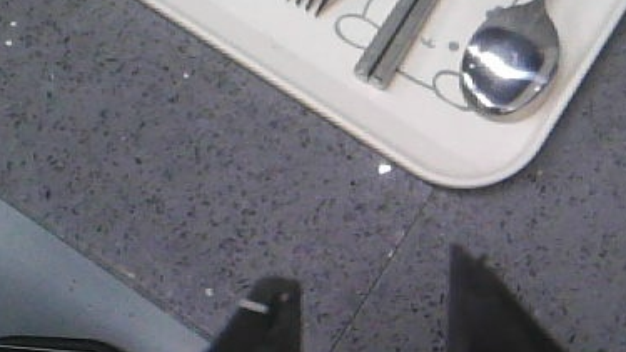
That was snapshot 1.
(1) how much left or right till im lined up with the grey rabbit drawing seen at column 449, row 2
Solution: Best guess: 1.2 inches to the right.
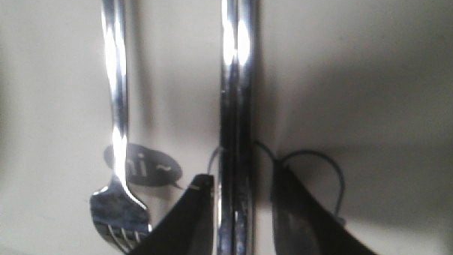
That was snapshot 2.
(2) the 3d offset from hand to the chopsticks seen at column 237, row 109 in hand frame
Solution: Move the gripper 0.1 inches to the left, 1.0 inches up and 0.5 inches forward.
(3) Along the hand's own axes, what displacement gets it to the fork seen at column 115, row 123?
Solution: Looks like 1.8 inches to the left, 0.7 inches up and 0.8 inches forward.
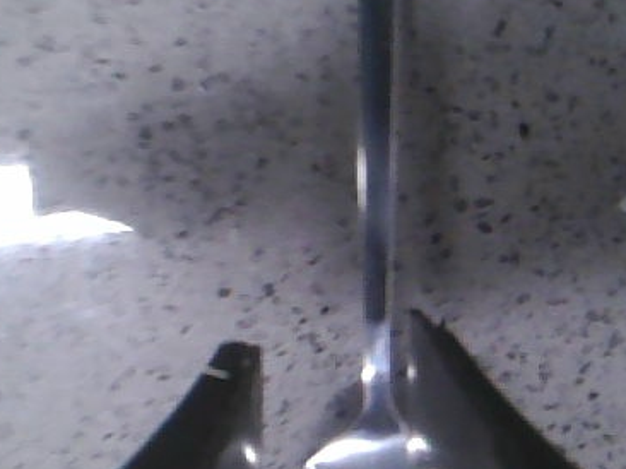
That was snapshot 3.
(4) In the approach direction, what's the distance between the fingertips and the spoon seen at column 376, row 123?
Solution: Something like 2.3 inches.
